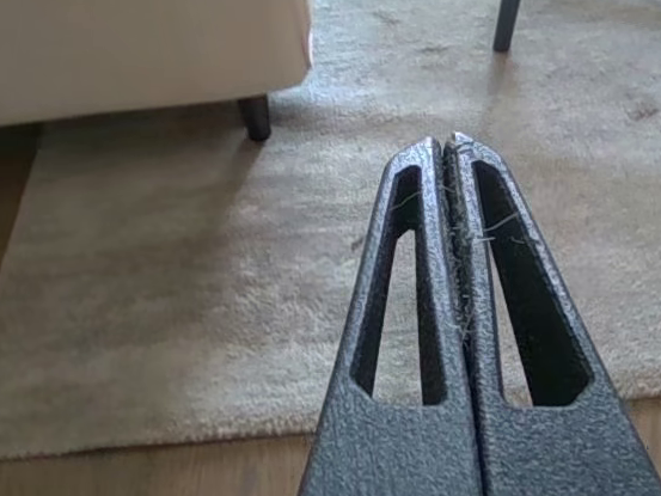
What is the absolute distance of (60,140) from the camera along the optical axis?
117.0cm

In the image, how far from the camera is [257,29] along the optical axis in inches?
34.96

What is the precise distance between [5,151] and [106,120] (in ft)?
0.519

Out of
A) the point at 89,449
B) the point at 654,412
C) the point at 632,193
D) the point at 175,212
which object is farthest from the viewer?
the point at 175,212

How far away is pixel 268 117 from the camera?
1.100 m

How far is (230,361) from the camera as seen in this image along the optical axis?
0.910 meters

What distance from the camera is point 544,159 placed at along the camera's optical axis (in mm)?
1024

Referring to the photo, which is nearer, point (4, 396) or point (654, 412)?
point (654, 412)

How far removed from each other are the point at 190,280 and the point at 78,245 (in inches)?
6.93

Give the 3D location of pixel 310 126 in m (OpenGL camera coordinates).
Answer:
(-0.029, 0.178, -1.120)

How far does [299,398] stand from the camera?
0.868 m

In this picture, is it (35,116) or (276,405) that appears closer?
(276,405)

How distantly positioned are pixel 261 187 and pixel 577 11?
1.937 ft

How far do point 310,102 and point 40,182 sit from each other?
404 mm

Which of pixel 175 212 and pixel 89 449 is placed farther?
pixel 175 212

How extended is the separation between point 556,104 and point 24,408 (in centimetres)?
79.4

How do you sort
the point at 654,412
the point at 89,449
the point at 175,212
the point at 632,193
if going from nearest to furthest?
the point at 654,412 < the point at 89,449 < the point at 632,193 < the point at 175,212

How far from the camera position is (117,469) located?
34.01 inches

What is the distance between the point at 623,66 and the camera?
3.628 feet

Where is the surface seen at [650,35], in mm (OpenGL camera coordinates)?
(496, 329, -1140)

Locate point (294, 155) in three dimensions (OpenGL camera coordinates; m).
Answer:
(-0.050, 0.130, -1.088)

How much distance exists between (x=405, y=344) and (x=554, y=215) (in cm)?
27.7

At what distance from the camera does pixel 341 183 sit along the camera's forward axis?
3.433 feet
